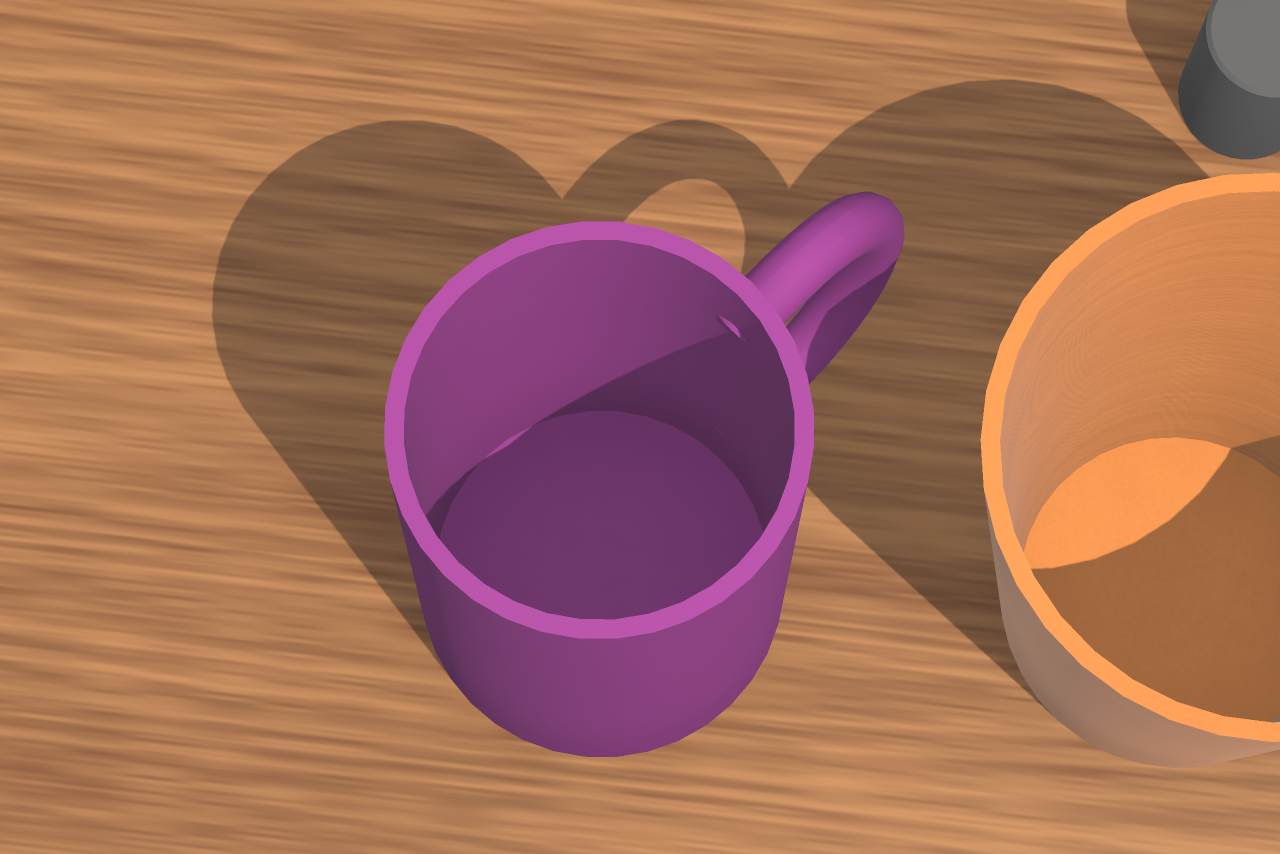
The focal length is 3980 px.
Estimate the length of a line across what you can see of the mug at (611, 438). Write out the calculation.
Actual span ≈ 6.6 cm
Edge pixels: (394, 367), (803, 501)
Span in the image = √((803 - 394)² + (501 - 367)²) = 430 px
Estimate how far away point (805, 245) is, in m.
0.634
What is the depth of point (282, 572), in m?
0.723
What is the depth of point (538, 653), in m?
0.623
